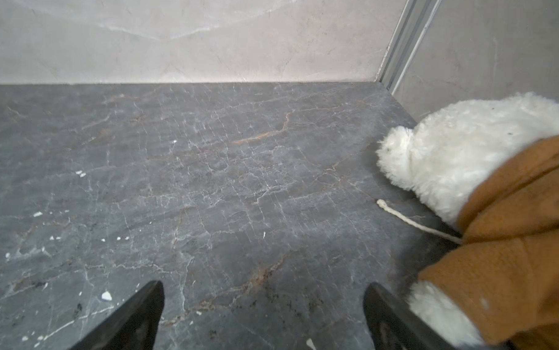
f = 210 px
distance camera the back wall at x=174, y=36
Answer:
0.352 m
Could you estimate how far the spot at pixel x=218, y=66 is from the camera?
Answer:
0.395 m
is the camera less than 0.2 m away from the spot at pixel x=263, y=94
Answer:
No
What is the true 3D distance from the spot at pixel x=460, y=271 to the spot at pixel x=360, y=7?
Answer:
0.404 m
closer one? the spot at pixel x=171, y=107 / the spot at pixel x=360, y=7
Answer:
The spot at pixel x=171, y=107
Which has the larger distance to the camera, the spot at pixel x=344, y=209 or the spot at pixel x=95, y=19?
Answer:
The spot at pixel x=95, y=19
